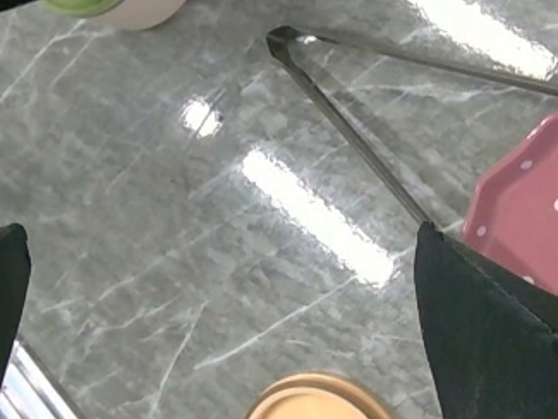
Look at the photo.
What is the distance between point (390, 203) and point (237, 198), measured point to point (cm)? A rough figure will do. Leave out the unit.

11

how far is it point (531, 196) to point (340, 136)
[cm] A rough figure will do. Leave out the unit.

12

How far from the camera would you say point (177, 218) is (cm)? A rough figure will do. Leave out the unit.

48

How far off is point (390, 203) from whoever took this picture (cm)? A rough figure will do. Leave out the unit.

41

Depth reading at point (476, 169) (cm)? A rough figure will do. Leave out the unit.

38

